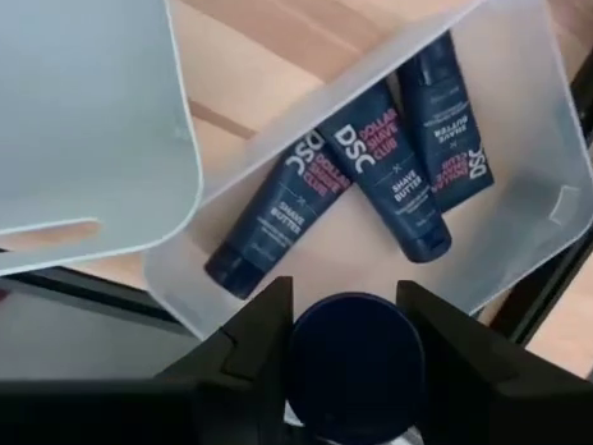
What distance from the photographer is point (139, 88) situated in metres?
0.193

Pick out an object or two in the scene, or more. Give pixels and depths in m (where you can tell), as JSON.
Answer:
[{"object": "dark round-capped tube", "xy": [354, 345], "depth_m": 0.078}, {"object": "clear tub", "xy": [536, 173]}]

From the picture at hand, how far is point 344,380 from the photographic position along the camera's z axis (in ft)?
0.255

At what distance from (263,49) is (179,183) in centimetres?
8.7

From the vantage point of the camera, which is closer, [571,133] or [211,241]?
[571,133]

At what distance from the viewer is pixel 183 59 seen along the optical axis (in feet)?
0.640

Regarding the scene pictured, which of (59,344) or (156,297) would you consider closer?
(156,297)

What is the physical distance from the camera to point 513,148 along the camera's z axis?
0.226 meters

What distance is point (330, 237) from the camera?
0.246 metres

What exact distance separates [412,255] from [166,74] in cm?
15.8

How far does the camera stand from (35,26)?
17.6 cm

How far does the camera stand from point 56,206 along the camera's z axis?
17.7cm

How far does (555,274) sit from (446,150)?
0.424 ft

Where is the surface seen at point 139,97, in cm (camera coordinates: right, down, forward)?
(-7.3, -5.8, 19.4)

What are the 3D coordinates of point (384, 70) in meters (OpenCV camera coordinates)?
(0.031, -0.054, 0.147)

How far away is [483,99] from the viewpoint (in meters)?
0.218

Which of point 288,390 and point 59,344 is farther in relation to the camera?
point 59,344

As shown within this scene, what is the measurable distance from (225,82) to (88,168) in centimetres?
7.7
